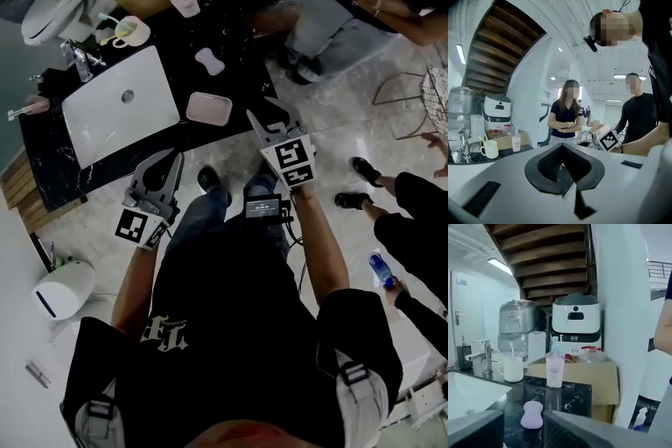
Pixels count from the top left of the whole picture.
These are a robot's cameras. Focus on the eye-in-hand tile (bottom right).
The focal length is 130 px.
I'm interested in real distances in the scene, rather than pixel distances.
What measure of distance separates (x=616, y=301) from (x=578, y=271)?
4.790 feet

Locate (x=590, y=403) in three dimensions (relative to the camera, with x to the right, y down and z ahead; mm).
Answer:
(106, 211, 401)

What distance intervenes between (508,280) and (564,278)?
282.4cm

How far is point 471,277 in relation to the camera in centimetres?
259.3

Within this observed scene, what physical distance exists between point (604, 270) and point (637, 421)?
1.560 meters

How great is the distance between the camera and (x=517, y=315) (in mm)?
1611

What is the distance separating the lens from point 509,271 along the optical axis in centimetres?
330.3

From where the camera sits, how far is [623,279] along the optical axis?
2.709ft

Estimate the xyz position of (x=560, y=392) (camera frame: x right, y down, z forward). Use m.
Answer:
(0.006, 0.203, 0.462)

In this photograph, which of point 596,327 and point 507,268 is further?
point 507,268

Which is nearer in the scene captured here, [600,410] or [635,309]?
[635,309]

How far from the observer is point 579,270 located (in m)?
2.203

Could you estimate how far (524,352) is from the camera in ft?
5.193

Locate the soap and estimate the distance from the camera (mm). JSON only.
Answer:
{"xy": [532, 415], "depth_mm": 297}

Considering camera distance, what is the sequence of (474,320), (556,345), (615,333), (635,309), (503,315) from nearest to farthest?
(556,345), (635,309), (615,333), (503,315), (474,320)

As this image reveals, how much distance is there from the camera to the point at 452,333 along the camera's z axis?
6.981 feet

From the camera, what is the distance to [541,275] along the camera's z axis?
2.353 meters

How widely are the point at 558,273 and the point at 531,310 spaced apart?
107.6cm
